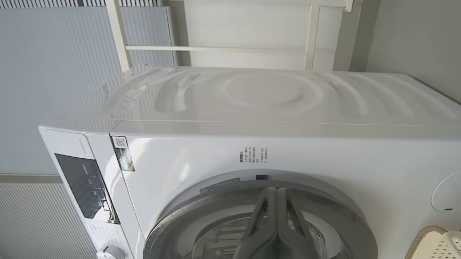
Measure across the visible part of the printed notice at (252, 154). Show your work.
Physical size ≈ 4.4 cm
Opposite edges: (239, 154), (267, 155)
Size in pixels = √((267 − 239)² + (155 − 154)²) = 28 px
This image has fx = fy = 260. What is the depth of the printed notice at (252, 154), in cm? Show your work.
Depth = focal length × physical size ÷ size in pixels = 260 × 4.4 ÷ 28 = 40.9 cm
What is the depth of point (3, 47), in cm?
106.8
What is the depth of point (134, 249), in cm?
52.9
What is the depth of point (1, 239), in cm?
167.0
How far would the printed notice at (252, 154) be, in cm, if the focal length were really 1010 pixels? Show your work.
Depth = focal length × physical size ÷ size in pixels = 1010 × 4.4 ÷ 28 = 158.7 cm
